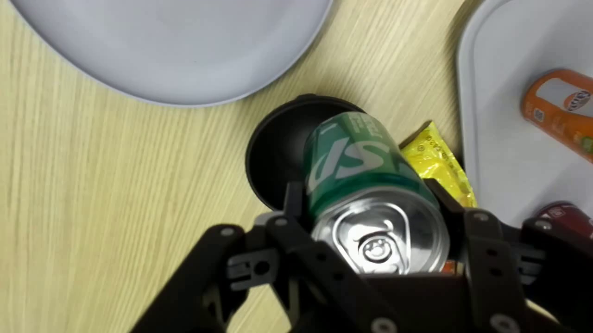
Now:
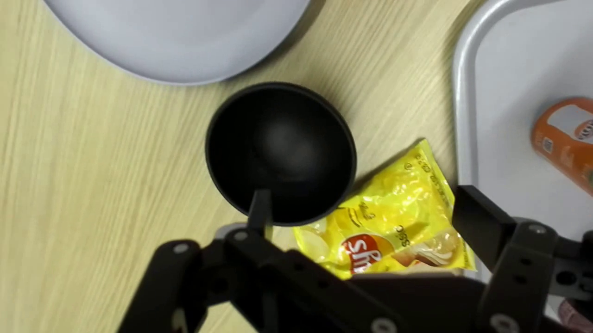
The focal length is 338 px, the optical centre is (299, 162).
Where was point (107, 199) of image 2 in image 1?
[131, 221]
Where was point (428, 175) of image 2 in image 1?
[439, 152]
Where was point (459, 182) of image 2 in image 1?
[464, 154]
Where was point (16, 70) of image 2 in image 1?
[13, 110]
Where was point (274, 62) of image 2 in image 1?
[293, 71]
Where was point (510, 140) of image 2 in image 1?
[503, 112]
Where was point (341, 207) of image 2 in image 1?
hidden
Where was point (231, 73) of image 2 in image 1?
[252, 90]
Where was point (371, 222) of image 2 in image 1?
hidden
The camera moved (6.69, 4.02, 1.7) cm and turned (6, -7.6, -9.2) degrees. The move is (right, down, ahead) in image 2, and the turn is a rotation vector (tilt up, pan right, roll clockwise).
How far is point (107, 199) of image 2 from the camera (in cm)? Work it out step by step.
In image 1: (131, 221)
Lens distortion: small
Without the rotation = (131, 221) rotated by (-6, 7.6, 9.2) degrees = (171, 230)
Shift in x = 171 - 107 = 64 px
Pixels from centre = 171 - 299 = -128 px
Depth = (focal length * move right - pixels from centre * move ahead) / shift = (338 * 6.69 - (-128) * 1.7) / 64 = (2261.22 - (-217.6)) / 64 = 2478.82 / 64 = 38.7 cm
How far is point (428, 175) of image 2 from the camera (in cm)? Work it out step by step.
In image 1: (439, 152)
Lens distortion: small
Without the rotation = (439, 152) rotated by (-6, 7.6, 9.2) degrees = (493, 216)
Shift in x = 493 - 428 = 65 px
Pixels from centre = 493 - 299 = 194 px
Depth = (focal length * move right - pixels from centre * move ahead) / shift = (338 * 6.69 - 194 * 1.7) / 65 = (2261.22 - 329.8) / 65 = 1931.42 / 65 = 29.7 cm
